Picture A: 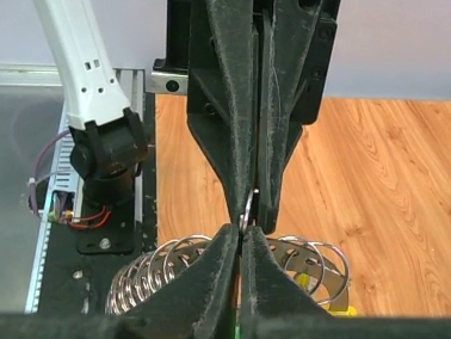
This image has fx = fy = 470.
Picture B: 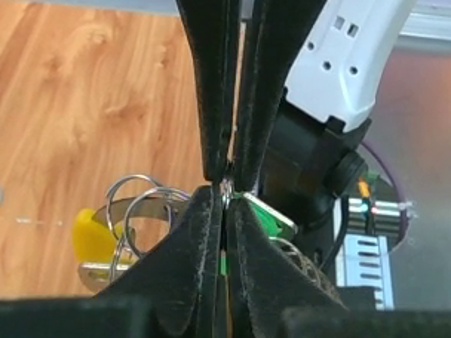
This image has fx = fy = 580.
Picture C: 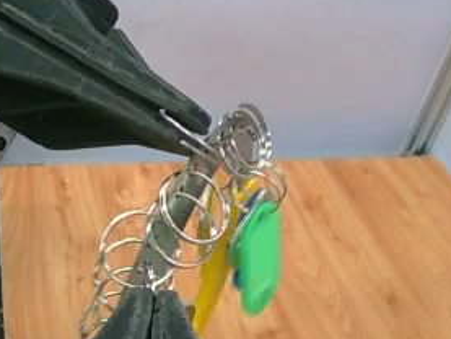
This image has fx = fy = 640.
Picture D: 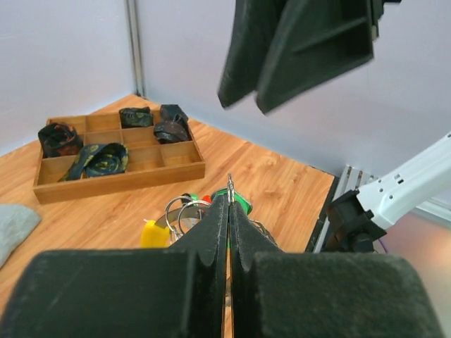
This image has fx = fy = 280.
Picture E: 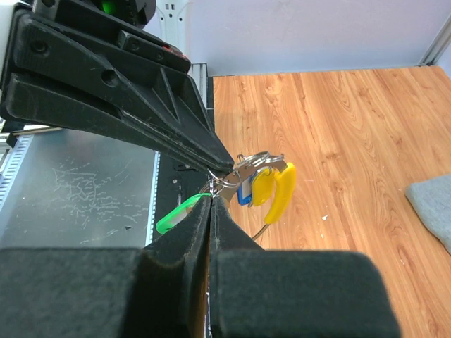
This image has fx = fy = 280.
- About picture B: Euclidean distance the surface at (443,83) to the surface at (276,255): 610 mm.
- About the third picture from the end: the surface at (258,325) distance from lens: 711 mm.
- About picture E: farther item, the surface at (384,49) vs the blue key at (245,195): The surface at (384,49).
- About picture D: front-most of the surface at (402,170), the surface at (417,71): The surface at (402,170).
